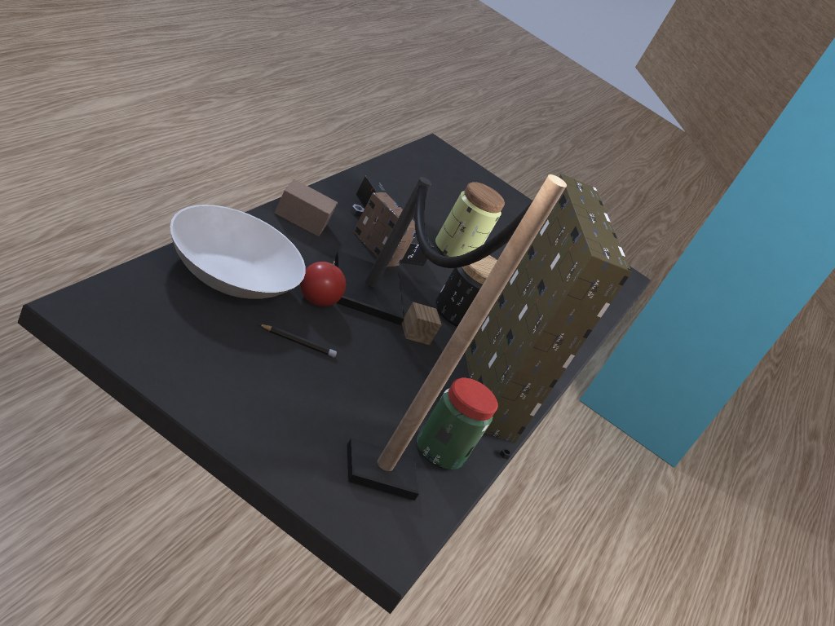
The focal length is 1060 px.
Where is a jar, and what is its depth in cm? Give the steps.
Position in the image: (457, 423)
Edge pixels: (432, 463), (482, 384)
Size in pixels = sqrt((482 - 432)^2 + (463 - 384)^2) = 93 px
Real size ≈ 11.2 cm
Depth = focal length * real size / size in pixels = 1060 * 11.2 / 93 = 127.7 cm
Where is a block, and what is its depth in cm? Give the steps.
Position in the image: (421, 324)
Edge pixels: (417, 340), (427, 305)
Size in pixels = sqrt((427 - 417)^2 + (340 - 305)^2) = 36 px
Real size ≈ 5.1 cm
Depth = focal length * real size / size in pixels = 1060 * 5.1 / 36 = 150.2 cm
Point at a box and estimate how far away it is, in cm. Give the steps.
Position in the image: (306, 207)
Edge pixels: (282, 195), (328, 219)
Size in pixels = sqrt((328 - 282)^2 + (219 - 195)^2) = 52 px
Real size ≈ 7.7 cm
Depth = focal length * real size / size in pixels = 1060 * 7.7 / 52 = 157.0 cm
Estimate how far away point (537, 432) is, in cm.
273.6
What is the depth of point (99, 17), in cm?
353.3
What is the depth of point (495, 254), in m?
1.81
